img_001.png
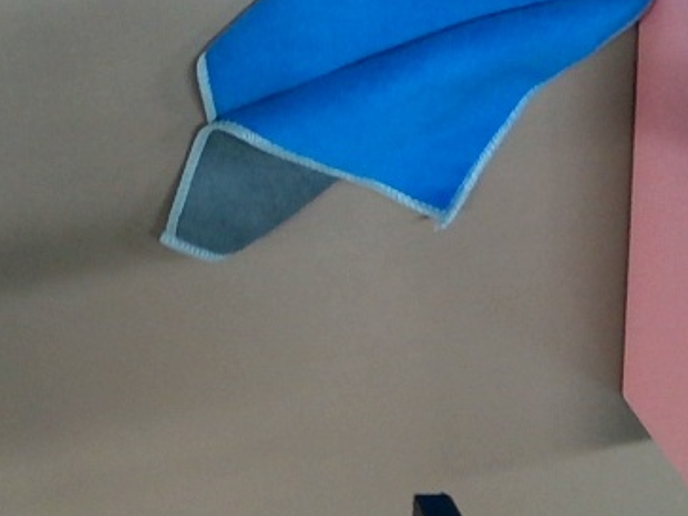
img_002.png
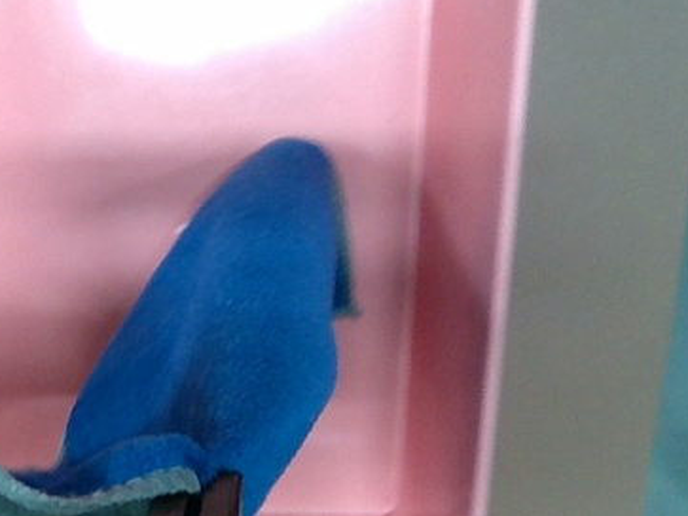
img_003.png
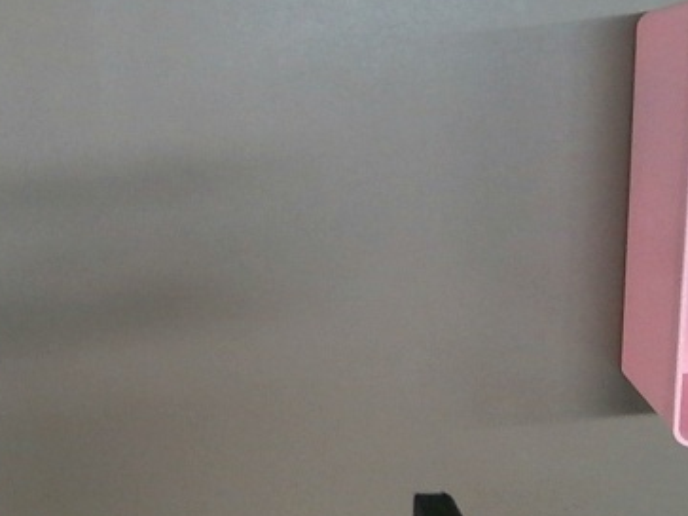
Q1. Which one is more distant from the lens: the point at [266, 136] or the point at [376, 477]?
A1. The point at [376, 477].

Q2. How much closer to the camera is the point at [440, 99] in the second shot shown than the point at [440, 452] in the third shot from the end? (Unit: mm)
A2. 190 millimeters.

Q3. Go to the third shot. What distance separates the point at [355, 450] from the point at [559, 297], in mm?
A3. 218 millimeters.

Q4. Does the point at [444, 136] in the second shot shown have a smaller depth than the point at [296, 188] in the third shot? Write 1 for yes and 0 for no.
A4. 1

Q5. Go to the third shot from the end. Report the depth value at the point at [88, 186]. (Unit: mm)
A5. 382 millimeters.

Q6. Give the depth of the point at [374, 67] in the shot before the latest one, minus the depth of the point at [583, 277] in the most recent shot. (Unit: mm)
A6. -309 millimeters.

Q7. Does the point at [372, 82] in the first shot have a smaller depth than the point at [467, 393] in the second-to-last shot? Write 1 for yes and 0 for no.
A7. 0

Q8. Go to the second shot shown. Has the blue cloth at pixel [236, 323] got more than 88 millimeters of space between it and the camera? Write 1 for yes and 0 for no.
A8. 1

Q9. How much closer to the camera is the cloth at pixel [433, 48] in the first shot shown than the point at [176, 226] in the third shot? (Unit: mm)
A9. 208 millimeters.

